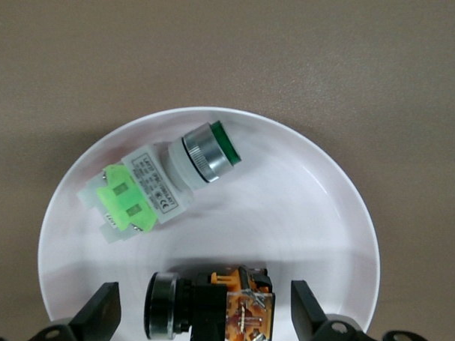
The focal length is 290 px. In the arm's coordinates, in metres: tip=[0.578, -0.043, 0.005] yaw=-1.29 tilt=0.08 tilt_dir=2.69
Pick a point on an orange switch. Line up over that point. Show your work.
Orange switch: at (211, 312)
Going straight down, the gripper lands at: (205, 286)
Error right in the picture ≈ 0.005 m
Error up in the picture ≈ -0.006 m
Picture right, in the arm's axes = (cos(yaw), sin(yaw)) = (cos(-1.29), sin(-1.29)) = (0.277, -0.961)
Picture up, in the arm's axes = (-sin(yaw), cos(yaw)) = (0.961, 0.277)
Move = error right · picture right + error up · picture up = 0.005 · (0.277, -0.961) + (-0.006) · (0.961, 0.277) = (-0.004, -0.006) m
Goal = tip + move = (0.578, -0.043) + (-0.004, -0.006) = (0.574, -0.049) m
Distance to move = √((-0.004)² + (-0.006)²) = 0.007 m
Lined up before the move (within 0.02 m)? 0.007 < 0.02, so yes
